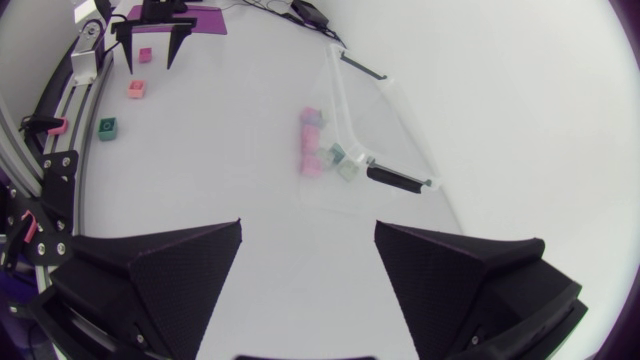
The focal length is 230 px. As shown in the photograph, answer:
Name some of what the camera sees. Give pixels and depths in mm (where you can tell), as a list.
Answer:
- container [349,119]: 262 mm
- purple mat [200,20]

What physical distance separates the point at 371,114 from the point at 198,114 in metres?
0.378

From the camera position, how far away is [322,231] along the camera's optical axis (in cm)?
37.6

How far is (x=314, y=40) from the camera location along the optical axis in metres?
0.832

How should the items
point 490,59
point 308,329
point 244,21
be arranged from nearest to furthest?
point 308,329
point 490,59
point 244,21

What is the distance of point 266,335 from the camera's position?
0.240m

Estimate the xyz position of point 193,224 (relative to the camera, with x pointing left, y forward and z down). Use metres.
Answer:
(0.163, 0.279, 0.078)

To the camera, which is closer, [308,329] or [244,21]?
[308,329]

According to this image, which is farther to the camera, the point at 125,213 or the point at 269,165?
the point at 269,165

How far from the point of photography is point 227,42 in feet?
1.799

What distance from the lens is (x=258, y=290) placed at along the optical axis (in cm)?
27.3

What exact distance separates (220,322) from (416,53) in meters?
0.906

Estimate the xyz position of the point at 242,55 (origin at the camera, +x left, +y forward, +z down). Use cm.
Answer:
(18.5, 54.3, -30.6)

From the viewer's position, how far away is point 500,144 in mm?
492

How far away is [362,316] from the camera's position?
316 mm

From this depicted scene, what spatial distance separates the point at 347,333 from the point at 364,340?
0.039 metres

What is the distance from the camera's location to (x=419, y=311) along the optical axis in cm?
6.2

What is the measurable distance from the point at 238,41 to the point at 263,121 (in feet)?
1.089
